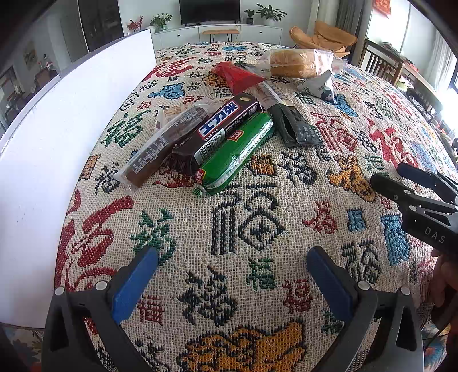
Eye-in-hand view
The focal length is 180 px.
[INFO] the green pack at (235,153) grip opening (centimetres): 2.3
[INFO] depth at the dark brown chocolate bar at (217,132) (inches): 5.4
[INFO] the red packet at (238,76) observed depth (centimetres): 18.4
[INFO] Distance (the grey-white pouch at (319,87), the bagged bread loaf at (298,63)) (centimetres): 4.7
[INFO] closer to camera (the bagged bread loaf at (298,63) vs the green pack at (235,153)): green pack
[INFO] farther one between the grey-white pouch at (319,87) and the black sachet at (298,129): grey-white pouch
